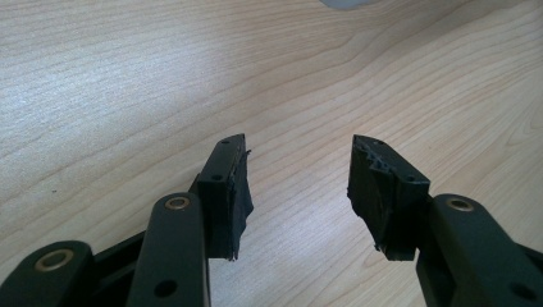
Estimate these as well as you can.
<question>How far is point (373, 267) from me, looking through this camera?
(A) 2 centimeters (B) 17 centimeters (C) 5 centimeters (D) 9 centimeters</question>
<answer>B</answer>
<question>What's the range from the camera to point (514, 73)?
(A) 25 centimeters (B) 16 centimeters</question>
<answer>A</answer>
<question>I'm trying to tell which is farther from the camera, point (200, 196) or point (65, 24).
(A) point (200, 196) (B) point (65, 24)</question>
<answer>B</answer>
